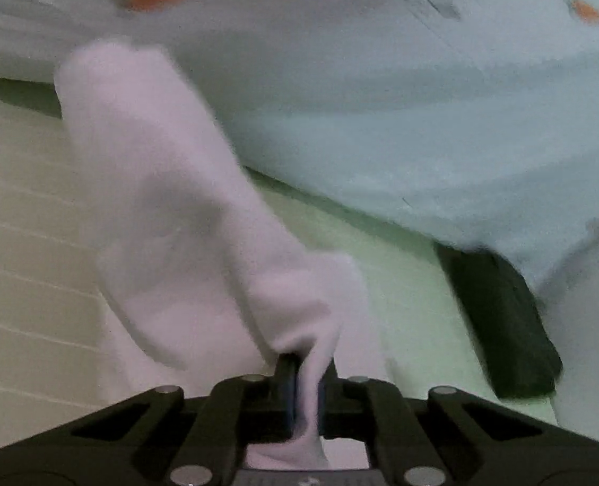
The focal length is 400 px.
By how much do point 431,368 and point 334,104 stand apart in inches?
14.31

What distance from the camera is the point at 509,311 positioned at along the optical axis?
22.78 inches

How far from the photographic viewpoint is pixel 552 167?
0.490m

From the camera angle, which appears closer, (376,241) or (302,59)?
(302,59)

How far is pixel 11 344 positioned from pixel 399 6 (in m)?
0.446

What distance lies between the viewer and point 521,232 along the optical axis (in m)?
0.607

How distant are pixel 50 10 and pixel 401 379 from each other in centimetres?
58.2

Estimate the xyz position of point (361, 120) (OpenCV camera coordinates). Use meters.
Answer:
(0.071, -0.143, 0.439)

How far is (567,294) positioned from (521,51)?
53.5cm

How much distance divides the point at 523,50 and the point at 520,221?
316mm

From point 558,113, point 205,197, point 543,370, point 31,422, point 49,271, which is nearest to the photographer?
point 205,197

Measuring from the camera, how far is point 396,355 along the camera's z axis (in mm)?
477

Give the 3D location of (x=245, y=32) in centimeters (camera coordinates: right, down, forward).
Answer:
(-5.4, -21.0, 35.2)

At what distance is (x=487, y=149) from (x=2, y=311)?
1.810ft

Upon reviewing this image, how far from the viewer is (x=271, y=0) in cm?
33.0

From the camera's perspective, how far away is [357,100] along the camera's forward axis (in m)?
0.420

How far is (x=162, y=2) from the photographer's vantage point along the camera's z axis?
1.042ft

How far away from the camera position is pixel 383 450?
66 mm

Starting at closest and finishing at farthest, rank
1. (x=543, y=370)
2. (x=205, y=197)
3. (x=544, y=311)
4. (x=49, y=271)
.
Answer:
1. (x=205, y=197)
2. (x=49, y=271)
3. (x=543, y=370)
4. (x=544, y=311)

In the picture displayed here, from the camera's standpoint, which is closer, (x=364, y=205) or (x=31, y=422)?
(x=31, y=422)

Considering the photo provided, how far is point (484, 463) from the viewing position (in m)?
0.058

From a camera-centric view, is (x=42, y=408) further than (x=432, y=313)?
No

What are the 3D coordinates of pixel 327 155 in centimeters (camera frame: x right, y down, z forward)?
(3.4, -10.9, 48.3)
